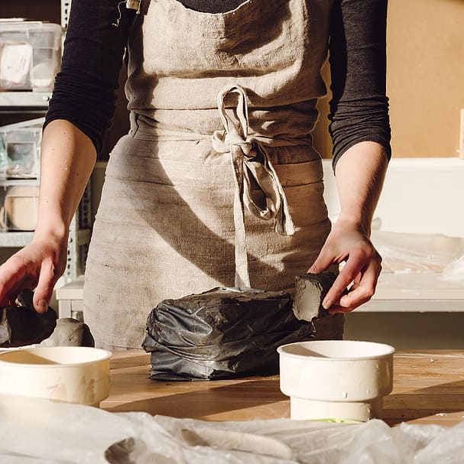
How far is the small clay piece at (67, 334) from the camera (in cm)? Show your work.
Edges: (40, 344), (94, 345)
Real span: about 7.3 cm
Span in the image = sqrt((94 - 40)^2 + (345 - 344)^2) = 54 px
Focal length: about 790 px
Distance = focal length * real span / span in the image = 790 * 7.3 / 54 = 106.8 cm
